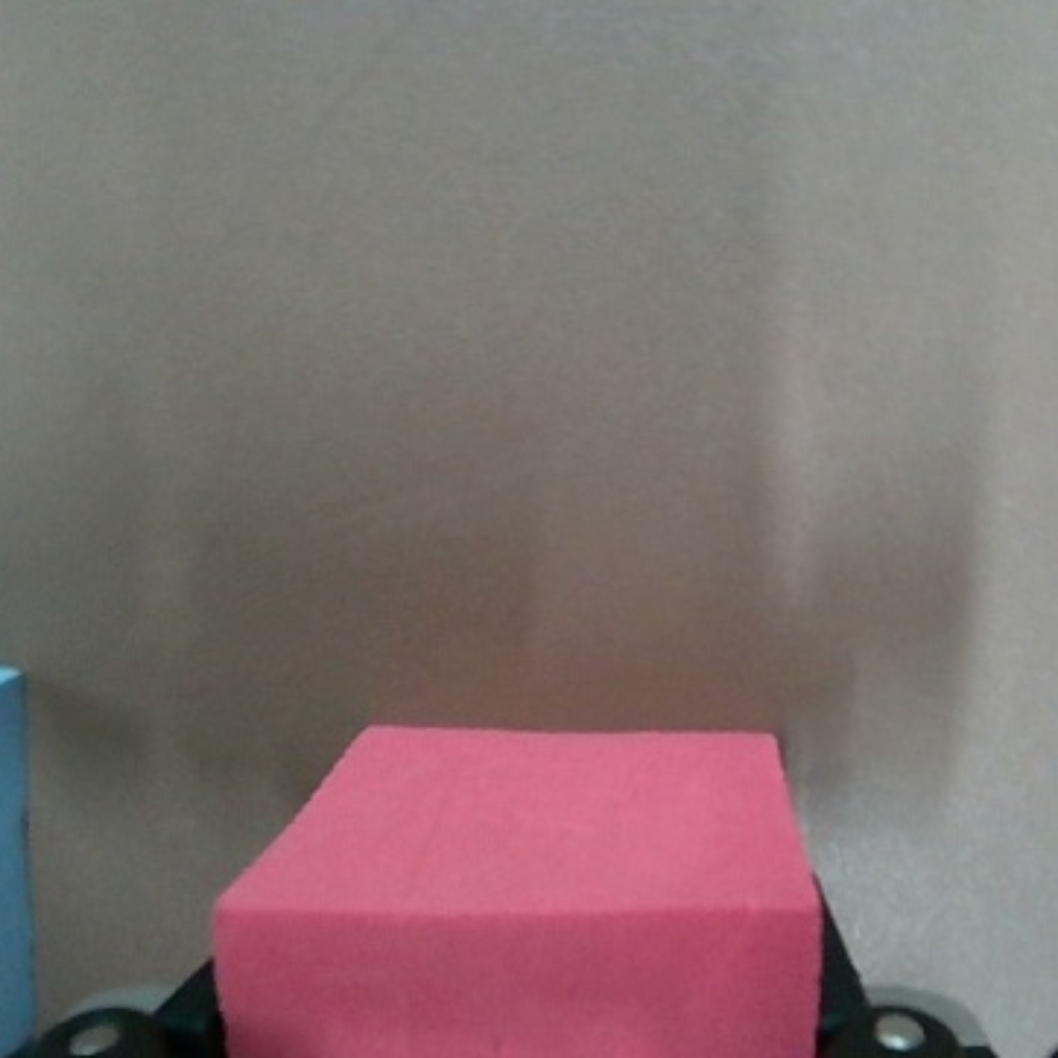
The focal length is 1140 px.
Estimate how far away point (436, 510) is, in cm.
16.2
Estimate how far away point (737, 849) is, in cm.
12.2
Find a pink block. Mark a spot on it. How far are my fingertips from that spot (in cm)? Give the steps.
Where the fingertips would meet: at (551, 960), depth ≈ 16.4 cm
Pink block: at (518, 965), depth ≈ 10.8 cm
Ahead = object depth − fingertip depth = 10.8 − 16.4 = -5.6 cm
Right of the fingertips ≈ 0.0 cm
Down from the fingertips ≈ -2.1 cm
Total distance = √(ahead² + right² + down²) = √((-5.6)² + 0.0² + (-2.1)²) = 6.0 cm
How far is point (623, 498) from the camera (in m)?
0.16
